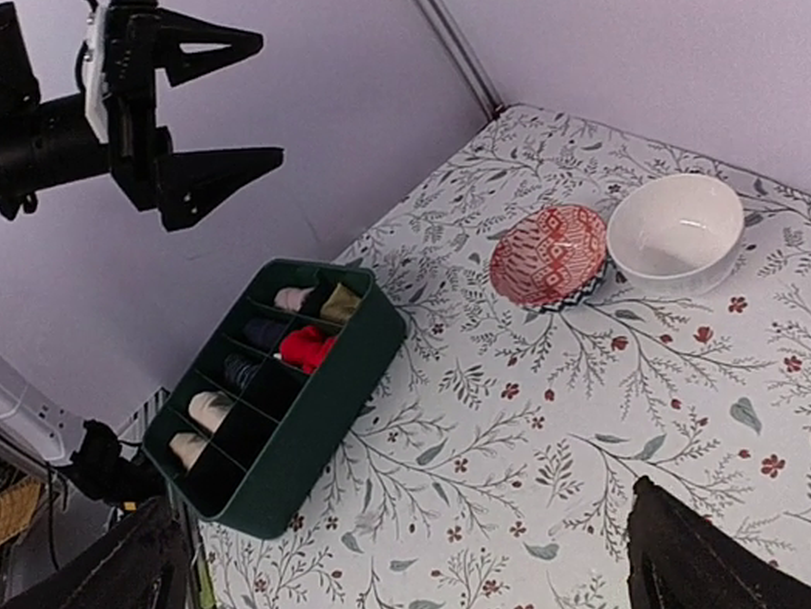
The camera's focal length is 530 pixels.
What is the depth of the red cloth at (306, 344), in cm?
60.1
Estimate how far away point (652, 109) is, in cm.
52.4
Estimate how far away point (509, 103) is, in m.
0.822
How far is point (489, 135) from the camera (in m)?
0.777
